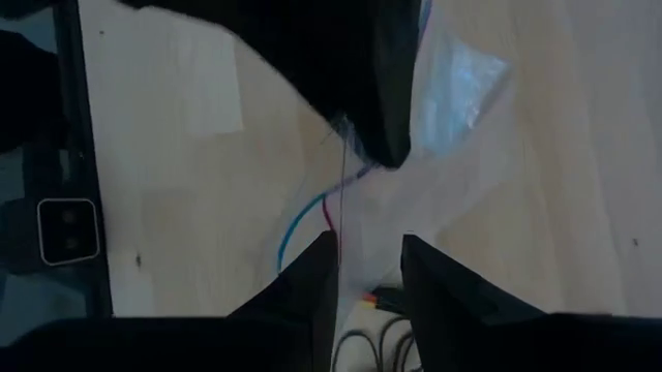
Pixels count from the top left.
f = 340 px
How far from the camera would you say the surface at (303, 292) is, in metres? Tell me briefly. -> In camera coordinates, the surface at (303, 292) has a depth of 0.065 m.
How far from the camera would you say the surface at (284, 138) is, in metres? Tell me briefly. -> In camera coordinates, the surface at (284, 138) has a depth of 0.253 m.
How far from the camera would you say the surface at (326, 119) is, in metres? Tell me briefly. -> In camera coordinates, the surface at (326, 119) has a depth of 0.093 m.
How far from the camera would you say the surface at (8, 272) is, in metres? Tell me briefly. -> In camera coordinates, the surface at (8, 272) has a depth of 0.203 m.
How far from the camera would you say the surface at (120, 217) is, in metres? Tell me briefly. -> In camera coordinates, the surface at (120, 217) has a depth of 0.255 m.
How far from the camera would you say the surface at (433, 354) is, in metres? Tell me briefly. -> In camera coordinates, the surface at (433, 354) has a depth of 0.074 m.
